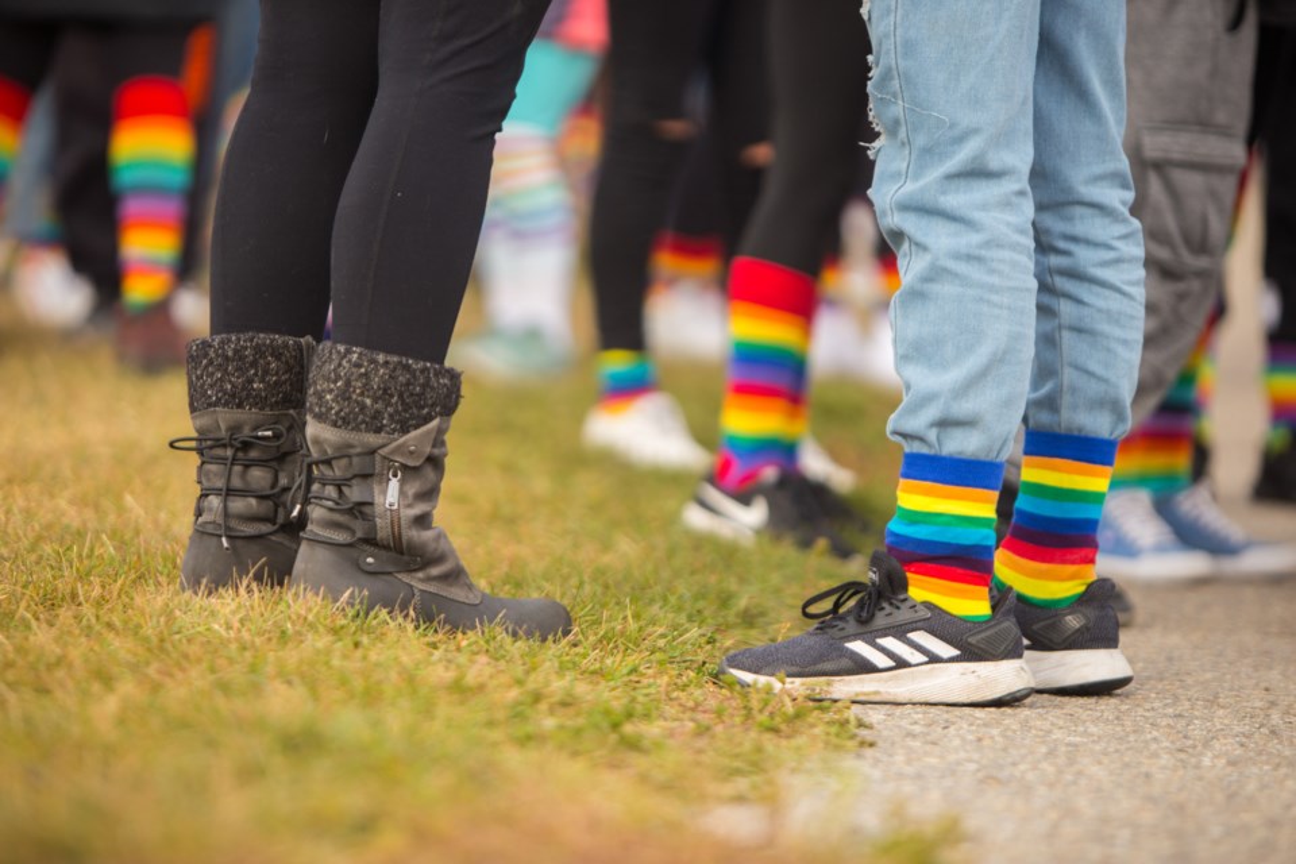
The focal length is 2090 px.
the white sneaker at (647,435), width

11 cm

When you look at this picture and think about how far things are from the camera, which would you say is nearer, the white sneaker at (647,435) or the black winter boot at (393,497)?

the black winter boot

Need the farther of the black sneaker at (893,648) and the rainbow striped sock at (151,184) from the camera.

the rainbow striped sock

What size is the black sneaker at (893,648) along its longest edge?

25 cm

Longest side of the black winter boot at (393,497) — how long?

26 cm

